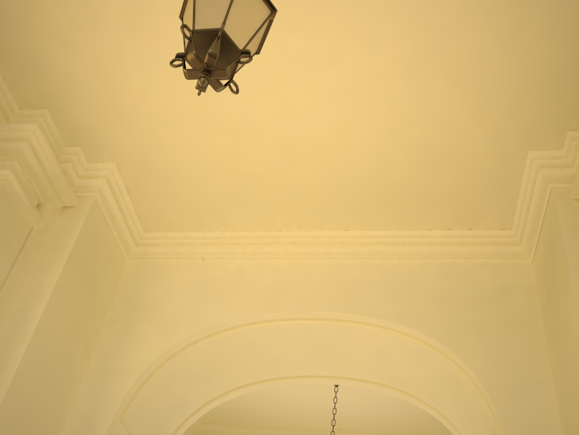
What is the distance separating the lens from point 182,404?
6.85 metres

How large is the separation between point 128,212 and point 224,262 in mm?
1171

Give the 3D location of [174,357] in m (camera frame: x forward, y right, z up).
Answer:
(6.42, -1.20, -1.45)

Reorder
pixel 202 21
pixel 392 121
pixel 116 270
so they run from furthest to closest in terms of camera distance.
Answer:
pixel 116 270 > pixel 392 121 > pixel 202 21

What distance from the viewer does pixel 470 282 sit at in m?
6.43

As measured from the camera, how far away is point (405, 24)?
17.4 ft

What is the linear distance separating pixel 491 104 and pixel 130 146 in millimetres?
3456

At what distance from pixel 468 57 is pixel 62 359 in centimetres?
447

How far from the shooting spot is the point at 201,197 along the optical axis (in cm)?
683

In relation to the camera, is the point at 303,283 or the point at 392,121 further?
the point at 303,283

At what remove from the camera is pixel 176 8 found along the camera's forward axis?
5.44 meters

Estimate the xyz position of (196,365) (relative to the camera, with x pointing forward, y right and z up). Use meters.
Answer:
(6.68, -1.01, -1.59)

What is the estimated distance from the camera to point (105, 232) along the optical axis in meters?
6.77

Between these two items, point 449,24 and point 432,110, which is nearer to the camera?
point 449,24

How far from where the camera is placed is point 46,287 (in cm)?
572

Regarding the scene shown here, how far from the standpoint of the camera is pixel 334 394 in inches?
365

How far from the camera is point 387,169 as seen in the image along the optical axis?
20.6 feet

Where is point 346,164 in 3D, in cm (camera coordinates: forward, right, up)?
(630, 56, 51)

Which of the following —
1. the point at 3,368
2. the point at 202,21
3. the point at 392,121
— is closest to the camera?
the point at 202,21

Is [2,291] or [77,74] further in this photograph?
[77,74]

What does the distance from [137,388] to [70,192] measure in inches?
81.2

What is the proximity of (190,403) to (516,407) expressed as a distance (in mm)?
3550

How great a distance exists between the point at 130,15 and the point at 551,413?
491 centimetres
